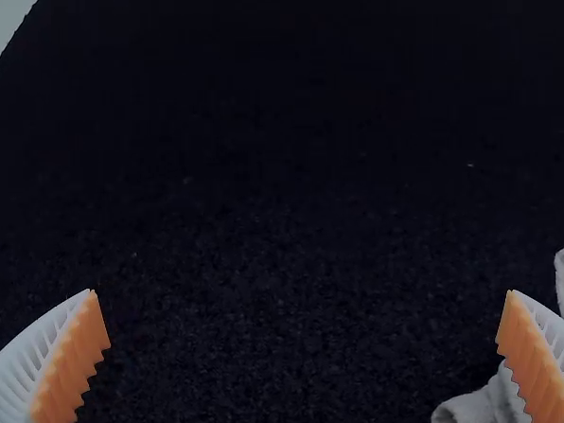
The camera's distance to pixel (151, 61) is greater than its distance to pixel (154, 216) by 83 mm.
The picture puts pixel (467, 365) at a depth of 189 mm.
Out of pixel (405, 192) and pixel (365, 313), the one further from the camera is pixel (405, 192).
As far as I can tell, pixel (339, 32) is 342 mm from the camera.
